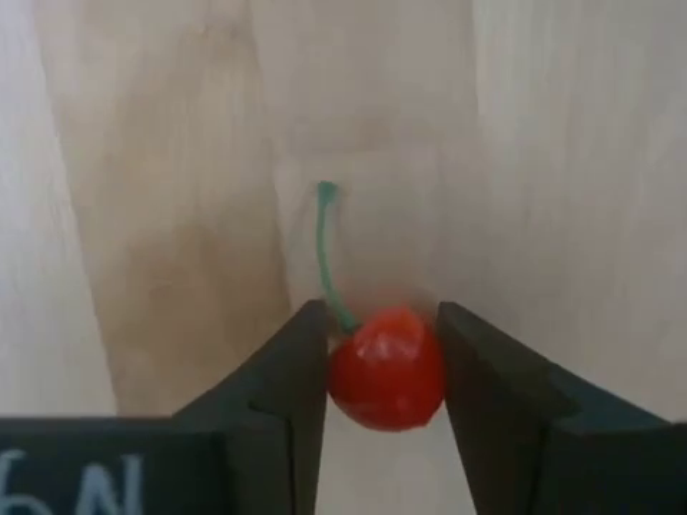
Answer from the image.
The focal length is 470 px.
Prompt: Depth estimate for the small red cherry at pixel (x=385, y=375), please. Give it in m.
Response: 0.095 metres.

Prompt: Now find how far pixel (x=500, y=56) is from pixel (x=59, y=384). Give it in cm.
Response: 13.2 centimetres.

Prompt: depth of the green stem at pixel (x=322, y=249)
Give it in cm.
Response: 11.0 centimetres.

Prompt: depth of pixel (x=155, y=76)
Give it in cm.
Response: 10.3 centimetres.

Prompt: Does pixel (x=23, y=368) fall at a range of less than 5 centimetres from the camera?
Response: No.

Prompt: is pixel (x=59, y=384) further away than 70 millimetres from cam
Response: Yes.

